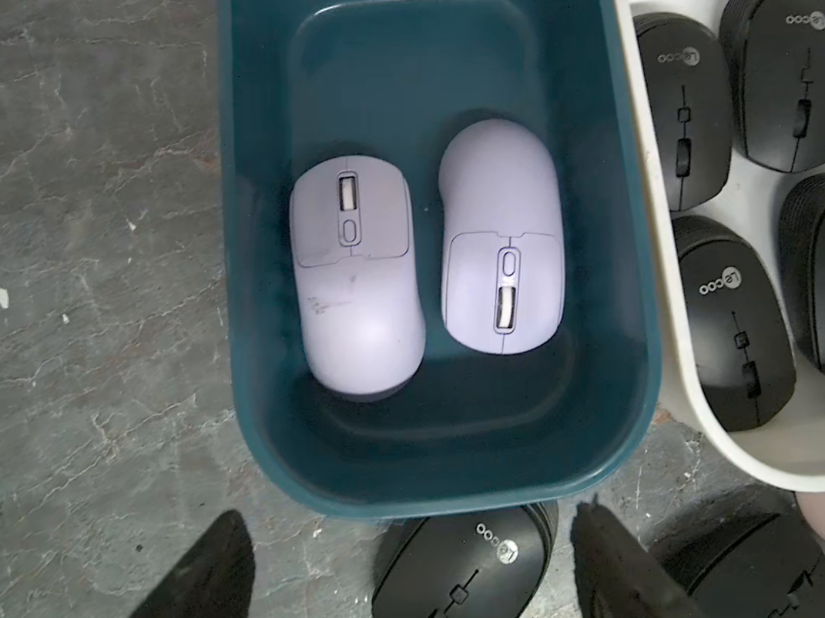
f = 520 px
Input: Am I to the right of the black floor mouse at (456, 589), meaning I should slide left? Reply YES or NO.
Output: NO
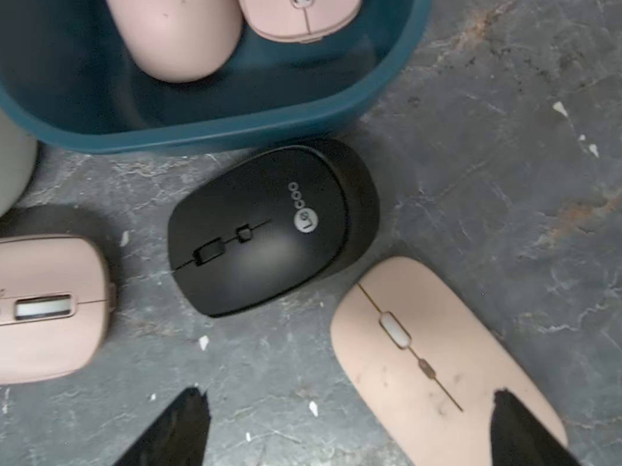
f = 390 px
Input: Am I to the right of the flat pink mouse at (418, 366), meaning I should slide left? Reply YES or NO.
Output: NO
